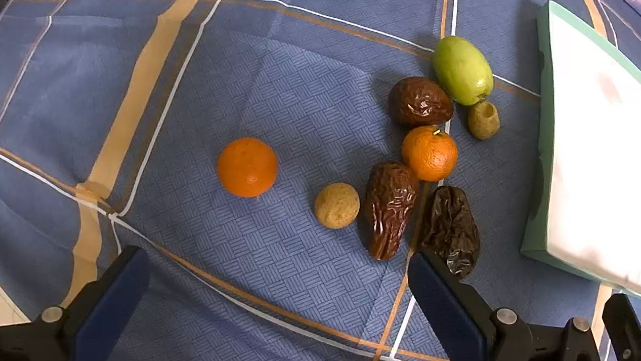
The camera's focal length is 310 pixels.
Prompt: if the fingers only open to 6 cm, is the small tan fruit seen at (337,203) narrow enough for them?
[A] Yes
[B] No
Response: [A]

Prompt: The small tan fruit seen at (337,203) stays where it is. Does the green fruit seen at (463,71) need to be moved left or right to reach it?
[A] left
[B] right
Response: [A]

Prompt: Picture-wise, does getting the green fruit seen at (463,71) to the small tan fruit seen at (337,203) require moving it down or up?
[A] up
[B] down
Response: [B]

